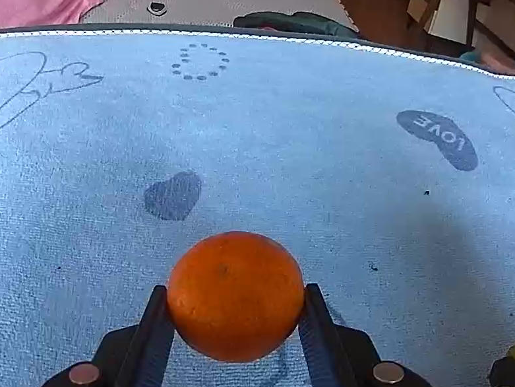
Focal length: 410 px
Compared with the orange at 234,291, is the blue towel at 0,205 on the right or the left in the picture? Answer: left
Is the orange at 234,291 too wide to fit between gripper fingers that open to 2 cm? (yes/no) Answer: Yes
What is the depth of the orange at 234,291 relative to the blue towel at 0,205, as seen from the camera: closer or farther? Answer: closer
